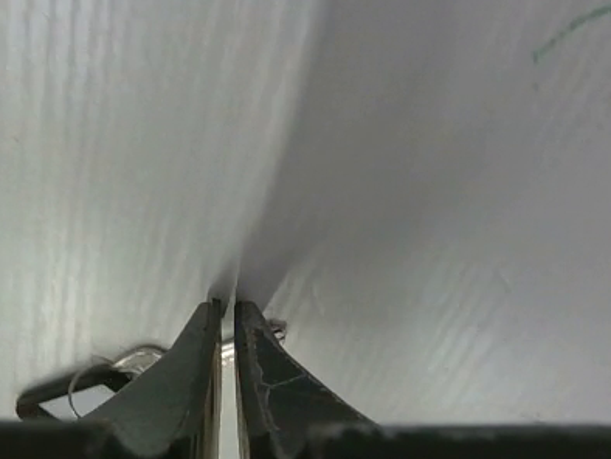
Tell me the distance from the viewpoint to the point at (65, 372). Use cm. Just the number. 16.7
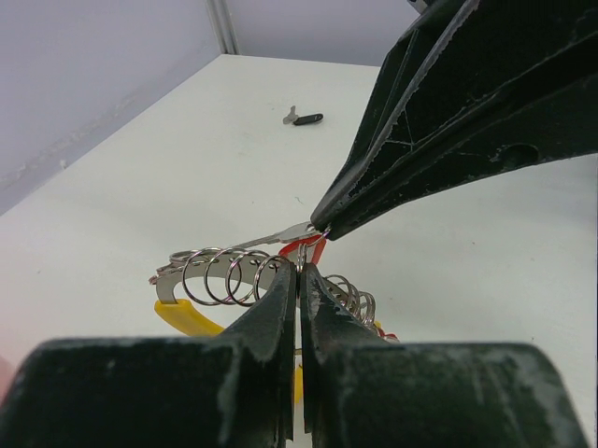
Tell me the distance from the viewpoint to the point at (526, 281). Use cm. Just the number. 33.0
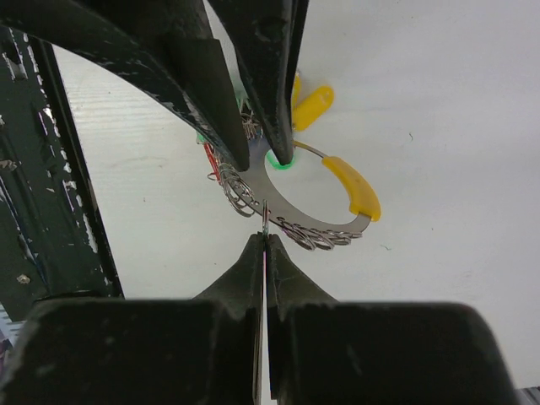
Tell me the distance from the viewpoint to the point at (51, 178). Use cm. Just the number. 29.2
